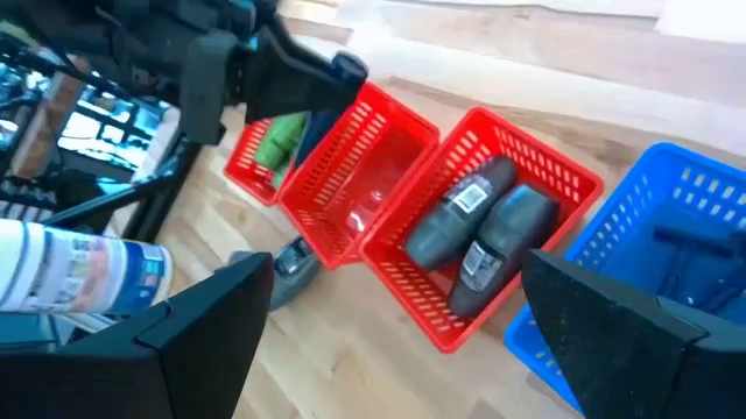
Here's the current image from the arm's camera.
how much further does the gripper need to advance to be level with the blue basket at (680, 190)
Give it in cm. roughly 12.9 centimeters
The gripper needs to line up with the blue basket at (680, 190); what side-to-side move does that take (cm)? right 18.3 centimeters
